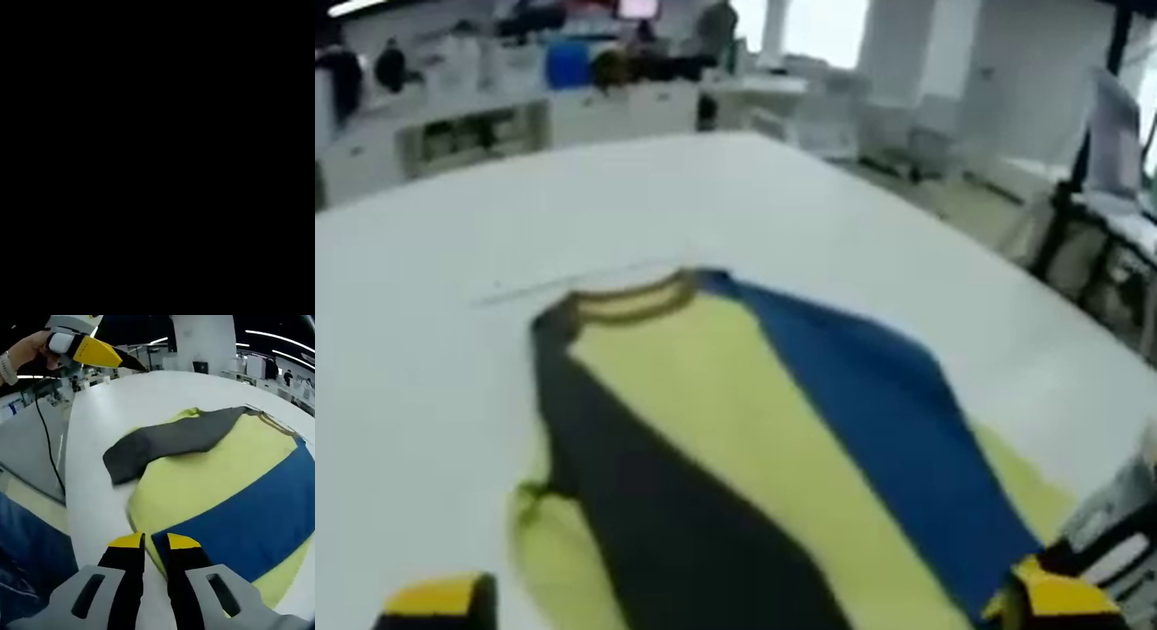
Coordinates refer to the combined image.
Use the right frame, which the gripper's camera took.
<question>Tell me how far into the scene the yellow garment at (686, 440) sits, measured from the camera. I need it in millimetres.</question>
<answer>around 306mm</answer>
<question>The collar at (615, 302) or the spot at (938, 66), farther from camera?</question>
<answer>the spot at (938, 66)</answer>
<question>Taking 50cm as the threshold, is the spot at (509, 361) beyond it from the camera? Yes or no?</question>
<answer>no</answer>
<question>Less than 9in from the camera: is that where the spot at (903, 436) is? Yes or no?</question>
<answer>no</answer>
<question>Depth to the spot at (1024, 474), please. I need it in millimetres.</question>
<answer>around 303mm</answer>
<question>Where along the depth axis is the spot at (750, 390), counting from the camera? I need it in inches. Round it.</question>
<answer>around 14in</answer>
